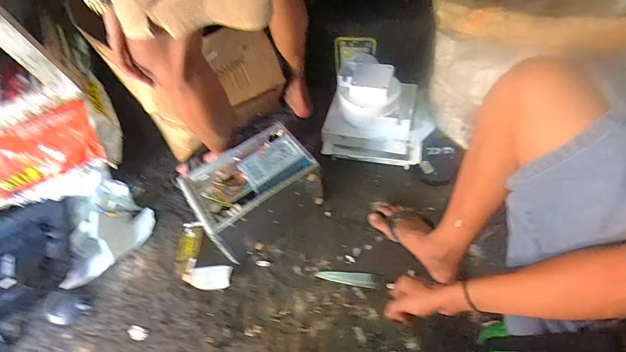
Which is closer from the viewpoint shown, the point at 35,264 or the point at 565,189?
the point at 565,189

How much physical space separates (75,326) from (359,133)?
0.860 m

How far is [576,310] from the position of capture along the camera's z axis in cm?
43.1

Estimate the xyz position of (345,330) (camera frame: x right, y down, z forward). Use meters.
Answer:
(0.073, 0.344, 0.738)

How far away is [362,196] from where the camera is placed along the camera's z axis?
0.917 meters

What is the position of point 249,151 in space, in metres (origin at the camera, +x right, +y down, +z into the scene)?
(-0.153, -0.060, 0.808)

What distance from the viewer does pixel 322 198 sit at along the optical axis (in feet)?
2.887

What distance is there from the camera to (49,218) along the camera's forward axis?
0.923m

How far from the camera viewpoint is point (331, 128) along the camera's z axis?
3.062ft

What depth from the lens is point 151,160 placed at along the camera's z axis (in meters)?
1.020

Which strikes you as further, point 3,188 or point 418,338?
point 3,188

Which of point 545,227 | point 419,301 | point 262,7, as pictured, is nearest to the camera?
point 262,7

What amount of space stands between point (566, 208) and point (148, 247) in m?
0.925

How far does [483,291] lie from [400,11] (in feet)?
2.259

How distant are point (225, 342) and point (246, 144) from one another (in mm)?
463

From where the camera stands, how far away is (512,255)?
20.67 inches

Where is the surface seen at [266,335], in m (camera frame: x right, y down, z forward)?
(-0.106, 0.363, 0.753)

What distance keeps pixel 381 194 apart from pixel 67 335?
85.0 cm

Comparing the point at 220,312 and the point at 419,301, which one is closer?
the point at 419,301

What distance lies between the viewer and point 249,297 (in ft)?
2.626

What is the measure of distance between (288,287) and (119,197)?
56.8 centimetres

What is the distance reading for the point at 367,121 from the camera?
2.972 feet

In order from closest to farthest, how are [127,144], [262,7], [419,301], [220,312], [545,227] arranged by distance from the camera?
[262,7], [545,227], [419,301], [220,312], [127,144]
